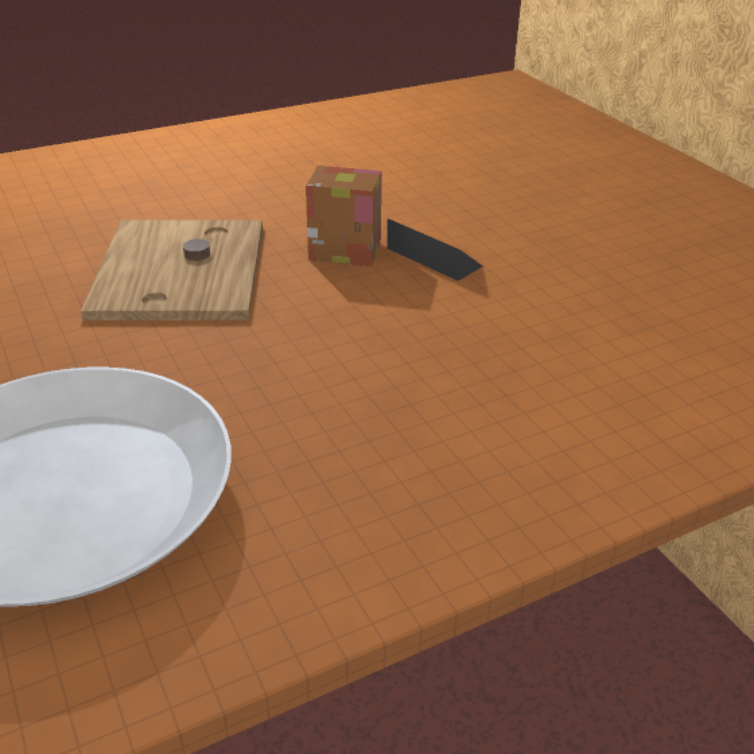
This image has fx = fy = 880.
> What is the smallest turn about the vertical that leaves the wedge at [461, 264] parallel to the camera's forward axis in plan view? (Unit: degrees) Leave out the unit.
48
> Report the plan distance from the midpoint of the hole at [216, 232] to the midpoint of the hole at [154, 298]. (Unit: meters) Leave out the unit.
0.161
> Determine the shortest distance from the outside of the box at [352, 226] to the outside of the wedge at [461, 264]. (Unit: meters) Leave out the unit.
0.009
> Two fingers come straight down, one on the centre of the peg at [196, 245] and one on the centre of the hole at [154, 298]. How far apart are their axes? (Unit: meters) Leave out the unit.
0.104
